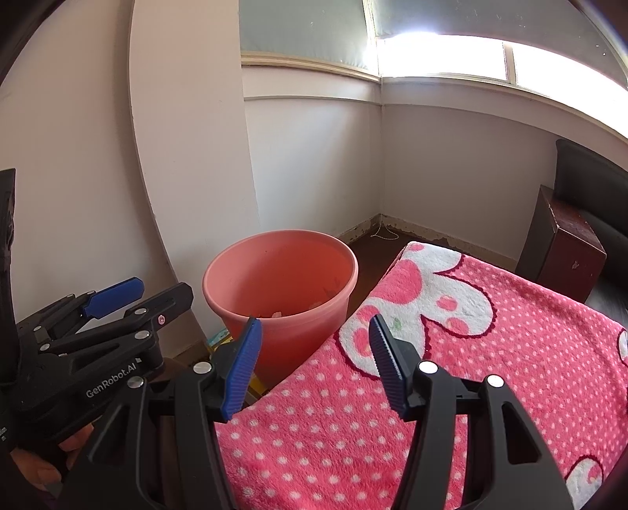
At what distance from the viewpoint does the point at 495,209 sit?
1011mm

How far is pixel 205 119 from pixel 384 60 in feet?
4.152

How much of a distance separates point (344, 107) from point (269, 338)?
114.6 cm

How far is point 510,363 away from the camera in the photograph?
0.643 feet

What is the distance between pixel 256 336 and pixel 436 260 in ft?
1.115

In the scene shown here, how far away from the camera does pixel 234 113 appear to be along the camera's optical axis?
485mm

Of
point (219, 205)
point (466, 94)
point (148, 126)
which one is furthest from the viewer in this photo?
point (466, 94)

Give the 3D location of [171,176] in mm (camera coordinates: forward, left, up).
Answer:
(441, 314, 179)

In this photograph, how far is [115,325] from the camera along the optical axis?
0.083 metres

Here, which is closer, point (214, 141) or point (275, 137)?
point (214, 141)

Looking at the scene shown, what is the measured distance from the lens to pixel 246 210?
618 mm

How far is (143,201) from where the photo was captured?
0.493m

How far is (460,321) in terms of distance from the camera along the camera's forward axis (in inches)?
10.44

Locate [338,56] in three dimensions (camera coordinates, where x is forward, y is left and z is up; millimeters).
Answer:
(858, -112, 970)

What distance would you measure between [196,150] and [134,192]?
0.656 ft

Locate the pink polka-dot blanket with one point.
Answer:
(454, 369)

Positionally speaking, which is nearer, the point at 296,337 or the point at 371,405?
the point at 371,405

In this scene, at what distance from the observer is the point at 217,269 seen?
0.362 meters
